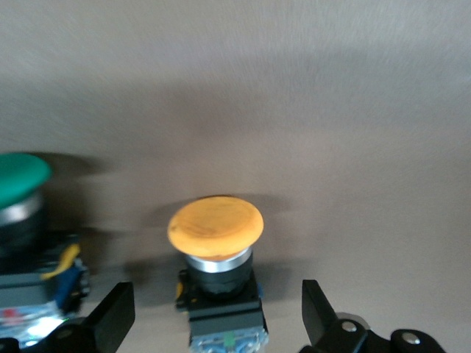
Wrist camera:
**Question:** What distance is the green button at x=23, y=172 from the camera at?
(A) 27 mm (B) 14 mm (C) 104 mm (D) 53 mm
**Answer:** C

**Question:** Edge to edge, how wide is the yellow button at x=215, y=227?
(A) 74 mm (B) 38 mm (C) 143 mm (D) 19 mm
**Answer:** B

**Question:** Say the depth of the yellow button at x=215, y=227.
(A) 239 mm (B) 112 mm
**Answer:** B

